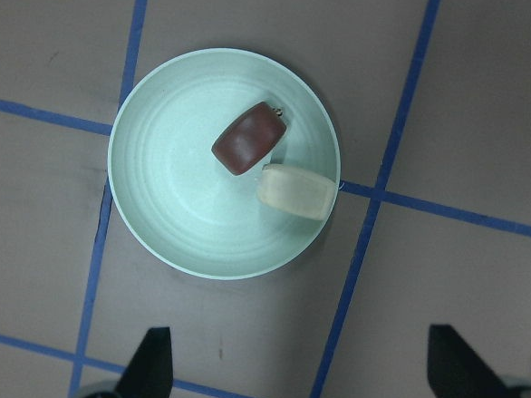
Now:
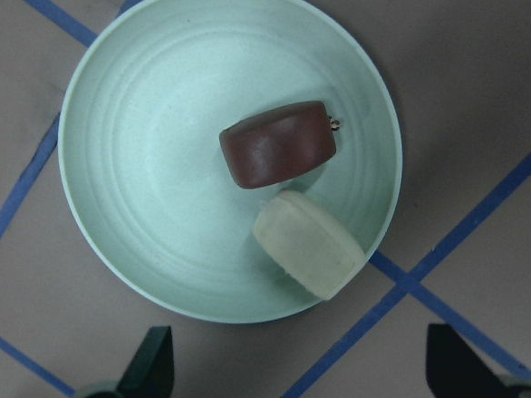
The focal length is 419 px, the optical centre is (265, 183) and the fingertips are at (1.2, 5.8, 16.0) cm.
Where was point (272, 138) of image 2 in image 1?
[242, 133]
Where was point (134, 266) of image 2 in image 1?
[195, 263]
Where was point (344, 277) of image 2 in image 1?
[325, 197]
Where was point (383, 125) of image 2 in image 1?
[307, 98]
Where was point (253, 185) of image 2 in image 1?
[244, 169]
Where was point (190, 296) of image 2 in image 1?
[239, 267]
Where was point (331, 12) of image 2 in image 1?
[245, 47]
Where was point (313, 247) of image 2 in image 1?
[298, 189]
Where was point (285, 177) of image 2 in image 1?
[262, 154]
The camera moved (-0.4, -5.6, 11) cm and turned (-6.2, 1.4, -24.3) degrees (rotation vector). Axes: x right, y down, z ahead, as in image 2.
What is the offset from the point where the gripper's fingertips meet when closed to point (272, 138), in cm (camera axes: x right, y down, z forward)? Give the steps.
Match in image 1: (242, 133)
Lens distortion: small
With the camera's turn undone = (242, 133) rotated by (6.2, -1.4, 24.3) degrees = (264, 80)
Disparity in y = 80 - 138 = -58 px
Pixels from centre = 80 - 183 = -103 px
Depth = (focal length · move down - pixels from centre · move ahead) / disparity = (419 · (-5.6) - (-103) · 11) / (-58) = (-2346.4 - (-1133)) / (-58) = -1213.4 / (-58) = 20.9 cm
Right of the camera = (x - centre x) · depth / focal length = (272 - 265) · 20.9 / 419 = 0.3 cm
Down from the camera = (y - centre y) · depth / focal length = (138 - 183) · 20.9 / 419 = -2.2 cm
Offset = (right, down, depth) - fingertips = (0.3, -2.2, 20.9) - (1.2, 5.8, 16.0) = (-0.9, -8.0, 4.9) cm
Would the fingertips close on that exact spot? no
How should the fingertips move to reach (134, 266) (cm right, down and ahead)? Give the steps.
Match in image 1: (195, 263)
Lens distortion: small
With the camera's turn undone = (195, 263) rotated by (6.2, -1.4, 24.3) degrees = (168, 181)
Disparity in y = 181 - 266 = -85 px
Pixels from centre = 181 - 183 = -2 px
Depth = (focal length · move down - pixels from centre · move ahead) / disparity = (419 · (-5.6) - (-2) · 11) / (-85) = (-2346.4 - (-22)) / (-85) = -2324.4 / (-85) = 27.3 cm
Right of the camera = (x - centre x) · depth / focal length = (134 - 265) · 27.3 / 419 = -8.5 cm
Down from the camera = (y - centre y) · depth / focal length = (266 - 183) · 27.3 / 419 = 5.4 cm
Offset = (right, down, depth) - fingertips = (-8.5, 5.4, 27.3) - (1.2, 5.8, 16.0) = (-9.7, -0.4, 11.3) cm
Would the fingertips close on that exact spot? no
